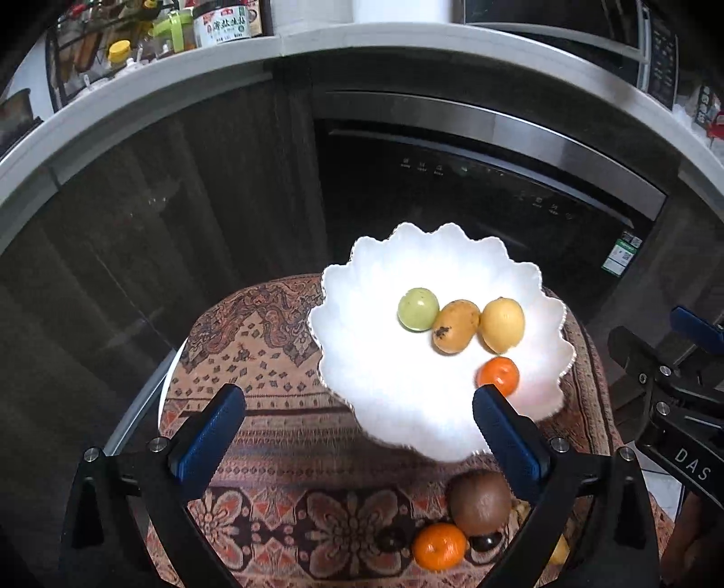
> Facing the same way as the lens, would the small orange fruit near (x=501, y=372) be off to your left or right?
right
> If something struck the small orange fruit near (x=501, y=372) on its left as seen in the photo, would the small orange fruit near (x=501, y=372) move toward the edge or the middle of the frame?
the edge
